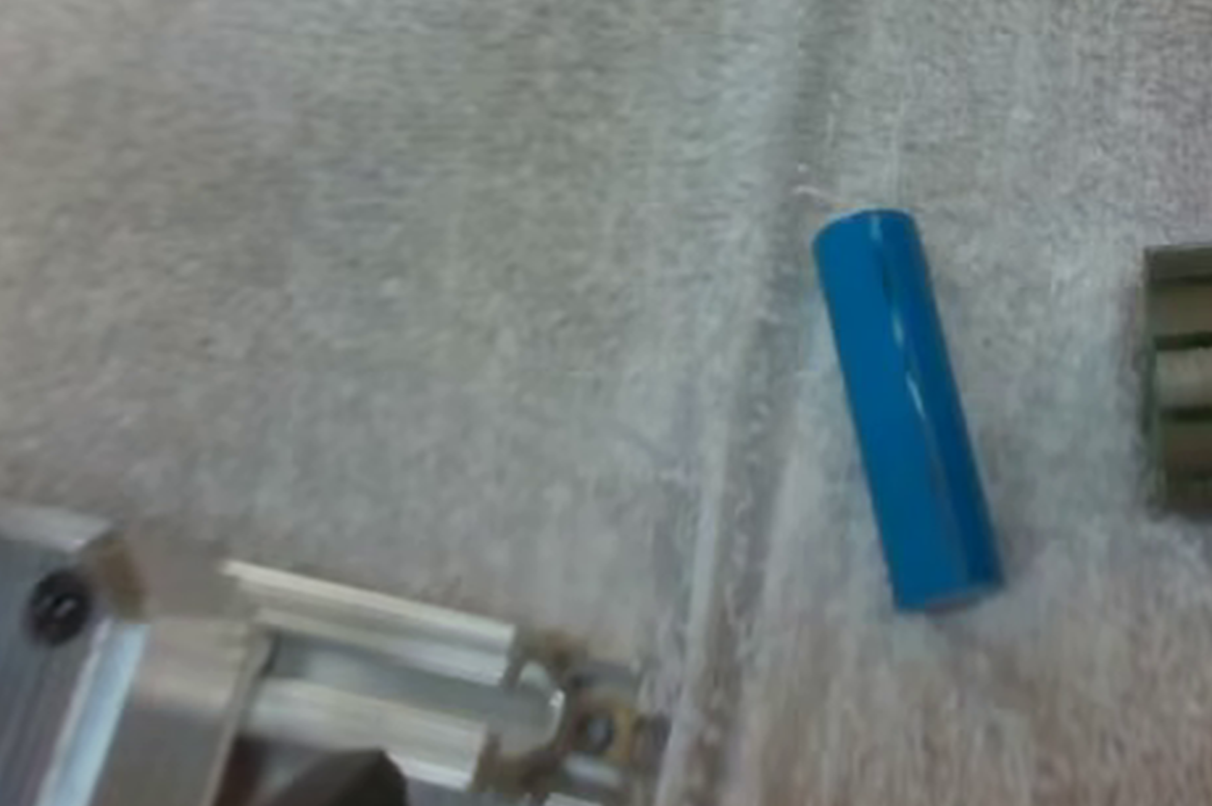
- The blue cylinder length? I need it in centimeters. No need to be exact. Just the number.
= 7
